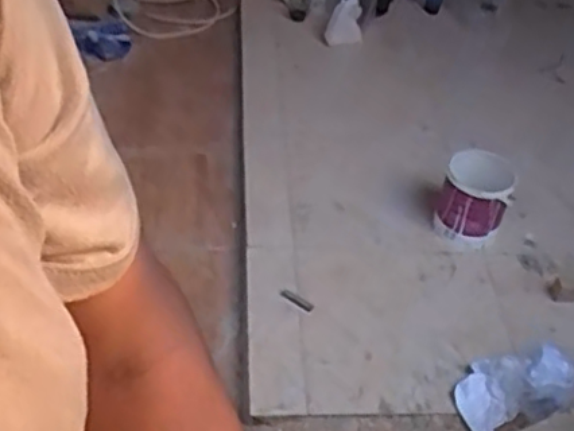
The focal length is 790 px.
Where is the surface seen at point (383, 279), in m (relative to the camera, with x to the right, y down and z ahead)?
(0.245, 0.162, 1.981)

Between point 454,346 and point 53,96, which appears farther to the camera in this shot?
point 454,346

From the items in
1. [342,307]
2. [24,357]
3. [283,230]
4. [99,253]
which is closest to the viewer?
[24,357]

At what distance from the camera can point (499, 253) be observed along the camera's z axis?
200.5cm

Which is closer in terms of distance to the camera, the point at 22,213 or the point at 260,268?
the point at 22,213

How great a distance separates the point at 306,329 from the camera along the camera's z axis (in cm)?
180.6

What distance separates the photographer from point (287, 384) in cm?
170.0

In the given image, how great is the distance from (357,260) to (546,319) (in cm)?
50.1

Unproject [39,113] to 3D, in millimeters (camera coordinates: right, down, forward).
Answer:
(-91, -37, 302)

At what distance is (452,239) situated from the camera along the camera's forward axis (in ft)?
6.62

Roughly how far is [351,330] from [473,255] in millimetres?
398

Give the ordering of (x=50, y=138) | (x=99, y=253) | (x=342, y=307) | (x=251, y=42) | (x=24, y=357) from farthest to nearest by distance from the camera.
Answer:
(x=251, y=42), (x=342, y=307), (x=99, y=253), (x=50, y=138), (x=24, y=357)

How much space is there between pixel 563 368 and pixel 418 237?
0.56 m

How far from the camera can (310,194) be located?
85.95 inches

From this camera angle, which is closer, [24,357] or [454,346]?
[24,357]

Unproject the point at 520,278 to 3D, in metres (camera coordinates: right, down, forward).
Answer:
(0.612, 0.163, 2.016)

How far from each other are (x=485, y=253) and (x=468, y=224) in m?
0.09

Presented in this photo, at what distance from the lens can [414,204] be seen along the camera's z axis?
2.12 m

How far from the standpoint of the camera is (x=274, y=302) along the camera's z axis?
1.86 metres

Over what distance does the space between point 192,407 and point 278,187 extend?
5.902ft

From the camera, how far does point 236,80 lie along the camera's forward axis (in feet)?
9.06

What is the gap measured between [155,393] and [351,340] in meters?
1.35

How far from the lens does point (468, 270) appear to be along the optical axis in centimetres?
192.3
